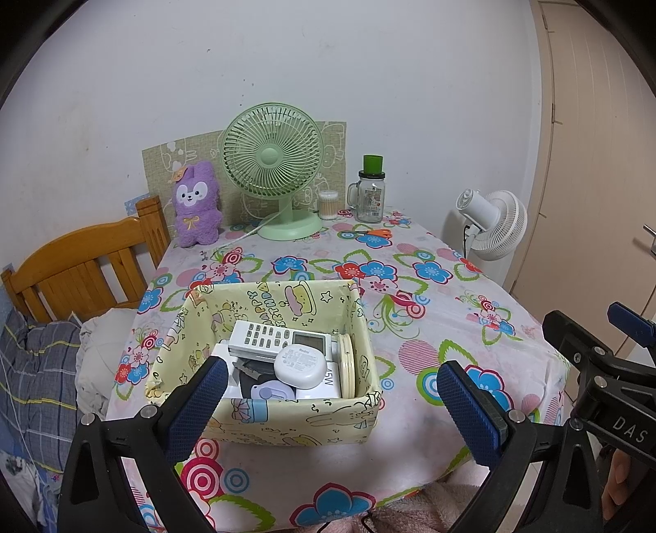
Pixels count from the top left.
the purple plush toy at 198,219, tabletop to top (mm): 184
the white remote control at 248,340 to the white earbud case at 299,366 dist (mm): 74
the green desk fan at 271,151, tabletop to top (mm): 301
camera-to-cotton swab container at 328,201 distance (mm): 676
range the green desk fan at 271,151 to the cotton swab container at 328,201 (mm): 271
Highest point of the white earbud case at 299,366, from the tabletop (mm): 58
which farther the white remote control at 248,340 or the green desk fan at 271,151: green desk fan
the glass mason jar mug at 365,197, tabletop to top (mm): 129
